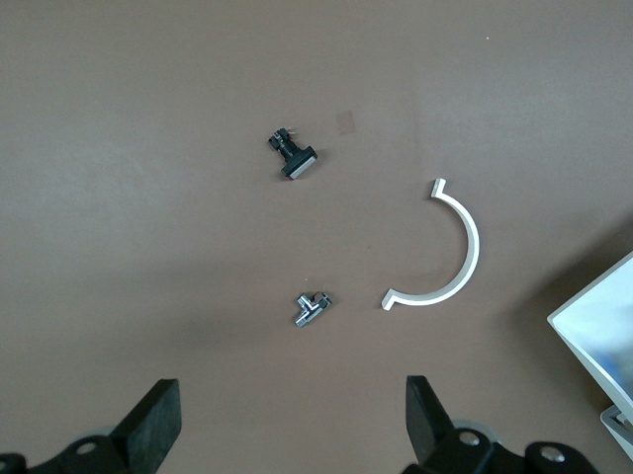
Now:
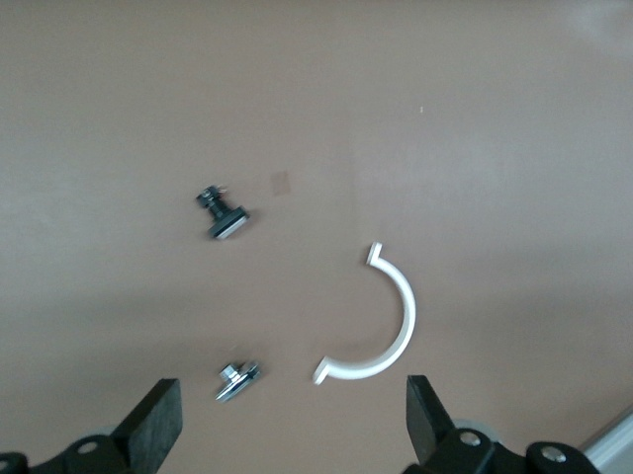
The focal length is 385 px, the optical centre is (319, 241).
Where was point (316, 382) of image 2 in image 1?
[383, 311]
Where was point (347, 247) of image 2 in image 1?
[412, 183]
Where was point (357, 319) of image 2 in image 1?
[422, 252]
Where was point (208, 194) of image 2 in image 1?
[278, 136]
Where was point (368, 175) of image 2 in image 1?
[432, 110]
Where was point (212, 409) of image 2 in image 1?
[289, 333]
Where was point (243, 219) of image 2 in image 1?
[312, 159]
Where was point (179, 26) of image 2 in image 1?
out of view
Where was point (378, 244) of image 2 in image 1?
[442, 180]
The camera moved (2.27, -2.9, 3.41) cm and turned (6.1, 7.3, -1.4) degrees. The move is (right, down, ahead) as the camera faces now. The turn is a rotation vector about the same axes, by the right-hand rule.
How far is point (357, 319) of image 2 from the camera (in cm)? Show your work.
Match in image 1: (422, 252)
Lens distortion: small
Corrected for the turn = (422, 252) rotated by (-6.1, -7.3, 1.4) degrees = (371, 294)
Disparity in y = 294 - 319 = -25 px
Pixels from centre = 294 - 241 = 53 px
Depth = (focal length * move down - pixels from centre * move ahead) / disparity = (385 * (-2.9) - 53 * 3.41) / (-25) = (-1116.5 - 180.73) / (-25) = -1297.23 / (-25) = 51.9 cm
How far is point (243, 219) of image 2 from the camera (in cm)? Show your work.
Match in image 1: (312, 159)
Lens distortion: small
Corrected for the turn = (312, 159) rotated by (-6.1, -7.3, 1.4) degrees = (265, 200)
Disparity in x = 265 - 243 = 22 px
Pixels from centre = 265 - 319 = -54 px
Depth = (focal length * move right - pixels from centre * move ahead) / disparity = (385 * 2.27 - (-54) * 3.41) / 22 = (873.95 - (-184.14)) / 22 = 1058.09 / 22 = 48.1 cm
